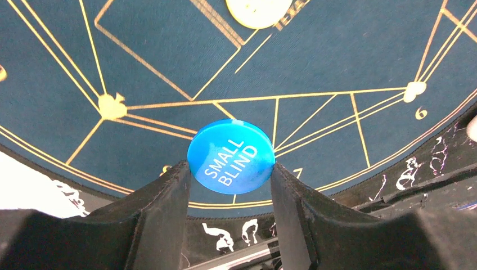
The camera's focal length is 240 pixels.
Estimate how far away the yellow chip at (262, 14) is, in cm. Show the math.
True size ≈ 4.0 cm
Edges: (232, 14), (284, 14)
Size in pixels = 284 − 232 = 52 px
Distance from the camera = focal length × true size / size in pixels = 240 × 4.0 / 52 = 18.5 cm
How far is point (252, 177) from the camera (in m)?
0.142
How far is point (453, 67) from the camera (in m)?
0.243
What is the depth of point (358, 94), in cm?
23.8
